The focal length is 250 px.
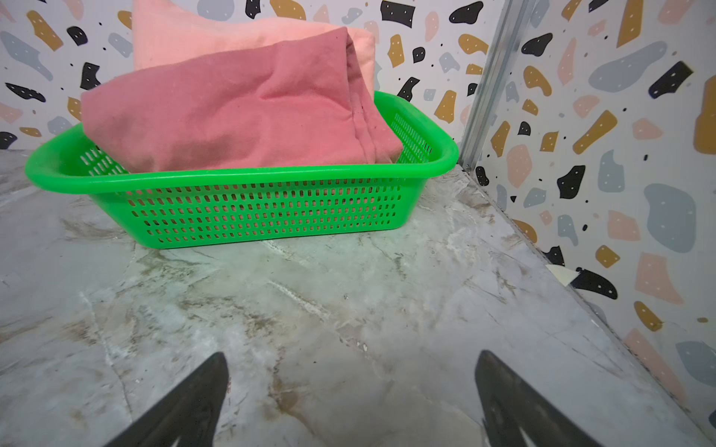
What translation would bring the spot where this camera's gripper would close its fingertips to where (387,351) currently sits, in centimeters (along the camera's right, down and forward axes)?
(2.8, 4.5, 10.2)

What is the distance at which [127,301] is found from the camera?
21.5 cm

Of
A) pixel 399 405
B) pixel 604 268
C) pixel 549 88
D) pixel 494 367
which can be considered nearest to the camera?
pixel 494 367

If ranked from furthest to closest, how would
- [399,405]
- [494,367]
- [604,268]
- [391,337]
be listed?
1. [604,268]
2. [391,337]
3. [399,405]
4. [494,367]

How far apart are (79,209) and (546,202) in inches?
23.83

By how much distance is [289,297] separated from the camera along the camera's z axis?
229 mm

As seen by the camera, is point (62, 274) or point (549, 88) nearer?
point (62, 274)

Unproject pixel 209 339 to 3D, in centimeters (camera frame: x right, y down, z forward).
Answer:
(-11.1, 8.6, 19.6)

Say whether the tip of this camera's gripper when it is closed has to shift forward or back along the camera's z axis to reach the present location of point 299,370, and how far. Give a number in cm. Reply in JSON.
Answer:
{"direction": "forward", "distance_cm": 8.8}

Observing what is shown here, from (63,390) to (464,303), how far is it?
304 mm

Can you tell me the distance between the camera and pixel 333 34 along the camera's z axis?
0.24m

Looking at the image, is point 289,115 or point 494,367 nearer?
point 494,367

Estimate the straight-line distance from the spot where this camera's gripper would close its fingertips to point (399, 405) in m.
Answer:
0.11

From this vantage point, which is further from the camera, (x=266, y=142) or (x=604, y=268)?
(x=604, y=268)

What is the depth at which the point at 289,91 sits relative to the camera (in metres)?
0.24

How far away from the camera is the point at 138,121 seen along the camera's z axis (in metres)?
0.21

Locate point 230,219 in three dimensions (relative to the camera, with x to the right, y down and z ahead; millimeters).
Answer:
(-119, -1, 245)

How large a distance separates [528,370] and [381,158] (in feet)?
0.71

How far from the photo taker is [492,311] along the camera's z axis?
22.9 cm

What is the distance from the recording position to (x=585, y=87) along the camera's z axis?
0.997 ft

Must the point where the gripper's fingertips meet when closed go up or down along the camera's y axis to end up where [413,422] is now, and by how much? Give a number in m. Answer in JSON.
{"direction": "down", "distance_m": 0.072}

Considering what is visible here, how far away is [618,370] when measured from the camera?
0.20 metres

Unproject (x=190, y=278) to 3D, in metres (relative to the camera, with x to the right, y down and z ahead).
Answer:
(-0.154, 0.051, 0.238)

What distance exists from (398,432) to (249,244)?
21.0 cm

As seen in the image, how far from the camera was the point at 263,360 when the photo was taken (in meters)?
0.19

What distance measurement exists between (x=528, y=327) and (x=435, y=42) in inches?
15.75

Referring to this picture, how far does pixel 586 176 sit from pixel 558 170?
0.122ft
